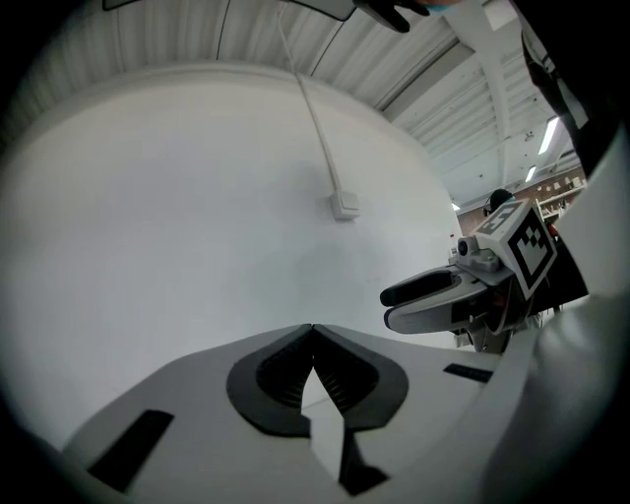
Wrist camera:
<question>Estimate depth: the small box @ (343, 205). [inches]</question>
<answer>approx. 17.5in</answer>
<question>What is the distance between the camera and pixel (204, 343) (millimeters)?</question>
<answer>approx. 246mm</answer>
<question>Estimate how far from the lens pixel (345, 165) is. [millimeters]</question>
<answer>approx. 563mm</answer>
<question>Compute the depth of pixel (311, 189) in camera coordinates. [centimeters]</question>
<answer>approx. 45.9cm</answer>
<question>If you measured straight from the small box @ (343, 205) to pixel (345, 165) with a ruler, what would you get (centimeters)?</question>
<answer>approx. 24.8cm</answer>
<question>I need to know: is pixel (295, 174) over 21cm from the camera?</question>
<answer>yes</answer>
